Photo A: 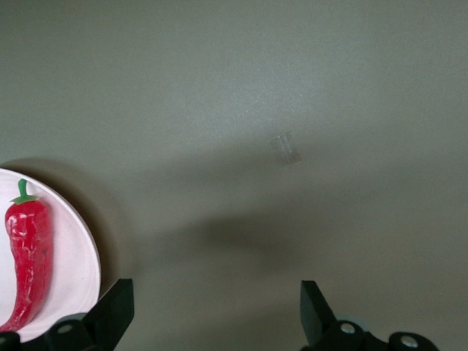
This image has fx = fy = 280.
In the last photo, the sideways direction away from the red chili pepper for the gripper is right.
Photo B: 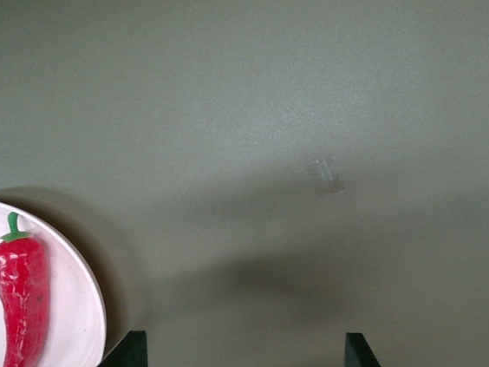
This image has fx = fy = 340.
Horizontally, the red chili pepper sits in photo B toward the left.
